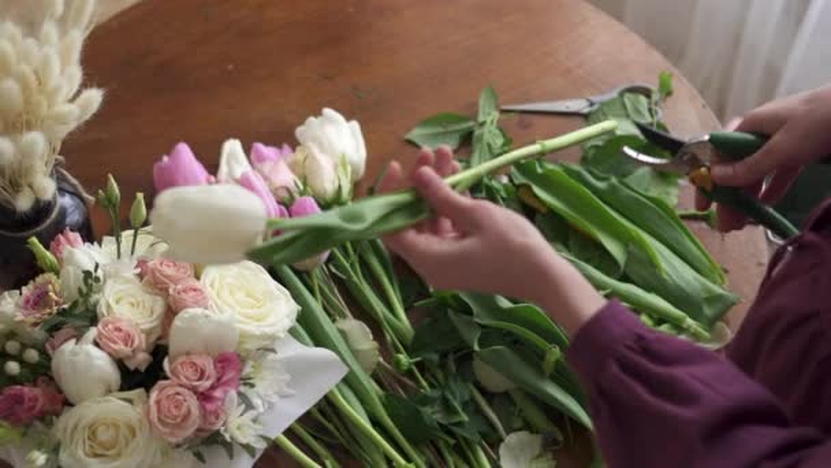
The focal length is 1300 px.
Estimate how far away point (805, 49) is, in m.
1.60
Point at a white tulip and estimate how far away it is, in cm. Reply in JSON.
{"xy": [208, 222], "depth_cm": 77.9}
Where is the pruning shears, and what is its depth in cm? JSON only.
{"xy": [700, 164], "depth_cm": 104.2}
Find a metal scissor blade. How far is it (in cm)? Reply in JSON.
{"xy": [554, 107], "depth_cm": 120.5}
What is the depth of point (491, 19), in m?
1.30
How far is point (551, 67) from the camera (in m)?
1.25
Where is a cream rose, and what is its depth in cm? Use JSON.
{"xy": [250, 303], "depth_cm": 94.3}
